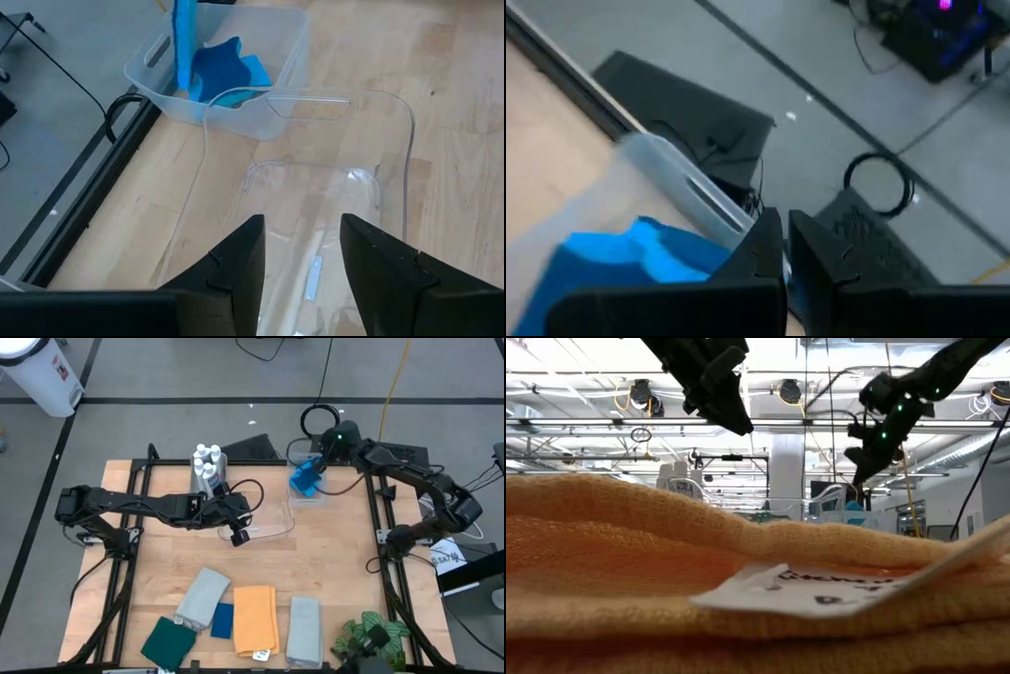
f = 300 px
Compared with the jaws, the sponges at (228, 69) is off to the left.
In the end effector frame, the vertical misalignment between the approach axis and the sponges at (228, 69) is 4.6 cm up.
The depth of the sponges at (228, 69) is 36.0 cm.
